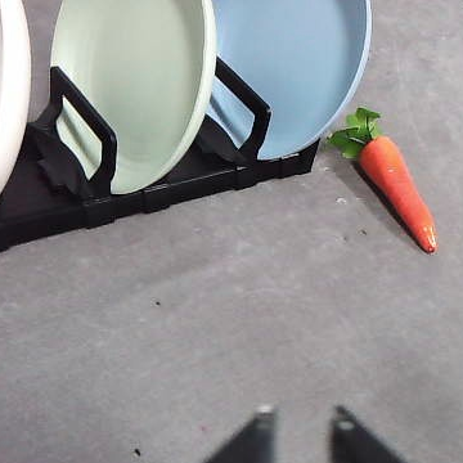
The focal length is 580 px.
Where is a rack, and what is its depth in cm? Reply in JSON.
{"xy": [50, 198], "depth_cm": 46.4}
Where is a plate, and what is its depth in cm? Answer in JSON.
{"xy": [138, 55], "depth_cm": 46.9}
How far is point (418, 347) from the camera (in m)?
0.472
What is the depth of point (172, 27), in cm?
44.6
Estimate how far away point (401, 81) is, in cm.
78.2
